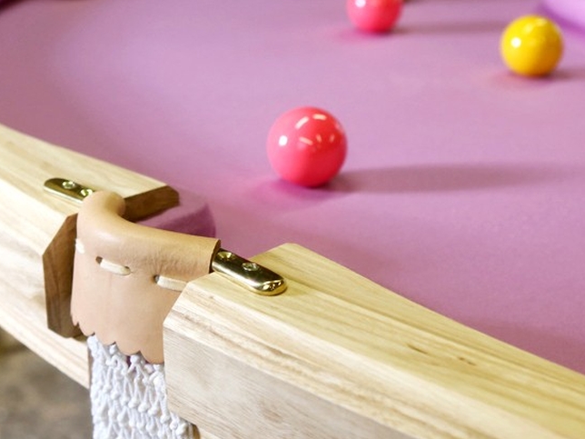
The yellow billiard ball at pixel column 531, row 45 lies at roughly 119.5 cm from the camera.
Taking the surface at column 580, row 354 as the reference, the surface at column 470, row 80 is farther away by 39.0 cm.
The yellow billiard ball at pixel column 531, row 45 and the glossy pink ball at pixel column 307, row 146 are 28.8 cm apart.
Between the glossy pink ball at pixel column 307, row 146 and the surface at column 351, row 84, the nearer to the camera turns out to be the glossy pink ball at pixel column 307, row 146.
